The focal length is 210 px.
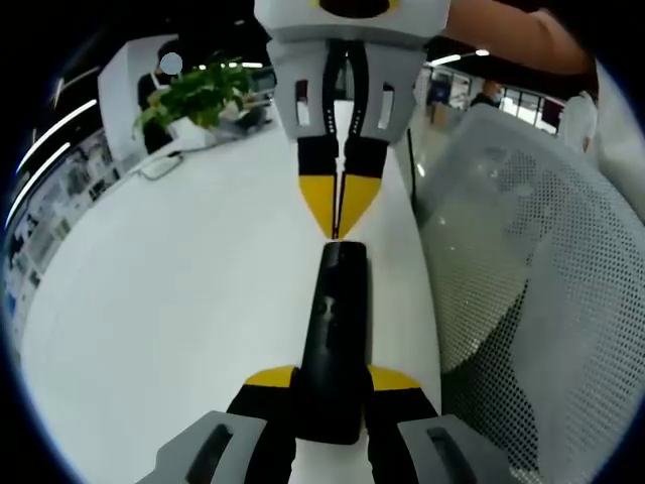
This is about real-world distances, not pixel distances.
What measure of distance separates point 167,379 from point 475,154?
0.353 meters

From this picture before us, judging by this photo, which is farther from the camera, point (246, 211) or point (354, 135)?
point (246, 211)

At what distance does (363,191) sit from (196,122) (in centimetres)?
64.4

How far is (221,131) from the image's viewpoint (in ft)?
1.596

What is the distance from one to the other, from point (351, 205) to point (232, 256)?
0.449 ft

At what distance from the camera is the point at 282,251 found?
200 millimetres

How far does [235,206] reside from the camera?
0.858ft

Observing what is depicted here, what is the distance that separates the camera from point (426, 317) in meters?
0.148

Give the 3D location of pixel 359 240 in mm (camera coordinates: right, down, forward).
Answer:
(26, -19, 207)

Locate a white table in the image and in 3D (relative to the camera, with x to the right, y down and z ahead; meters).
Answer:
(151,292), at (-0.194, 0.035, 0.165)

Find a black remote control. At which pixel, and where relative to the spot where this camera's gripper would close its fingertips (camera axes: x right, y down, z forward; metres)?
(336,333), offset (0.004, -0.004, 0.006)

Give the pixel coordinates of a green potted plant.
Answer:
[202,96]

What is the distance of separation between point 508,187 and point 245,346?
24.8 cm

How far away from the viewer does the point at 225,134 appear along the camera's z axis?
0.499 metres

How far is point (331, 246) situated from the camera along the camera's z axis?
0.181 meters

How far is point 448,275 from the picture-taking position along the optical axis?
0.567 ft

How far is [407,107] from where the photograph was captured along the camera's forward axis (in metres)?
0.089

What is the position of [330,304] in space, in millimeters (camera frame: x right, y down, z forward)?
(-2, 30, 144)

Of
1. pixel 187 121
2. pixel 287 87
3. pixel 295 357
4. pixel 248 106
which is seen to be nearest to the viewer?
pixel 287 87

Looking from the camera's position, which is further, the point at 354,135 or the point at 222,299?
the point at 222,299
